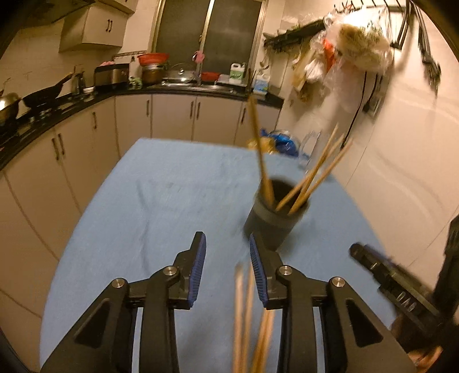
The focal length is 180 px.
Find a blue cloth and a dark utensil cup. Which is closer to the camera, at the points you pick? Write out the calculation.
Blue cloth: at (168, 190), depth ≈ 35.4 cm
Dark utensil cup: at (273, 224), depth ≈ 24.2 cm
Depths: 24.2 < 35.4
Closer: dark utensil cup
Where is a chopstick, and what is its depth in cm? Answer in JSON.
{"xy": [266, 185], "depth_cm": 24.7}
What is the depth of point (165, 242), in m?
0.258
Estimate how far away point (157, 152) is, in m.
0.471
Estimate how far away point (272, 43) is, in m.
1.229
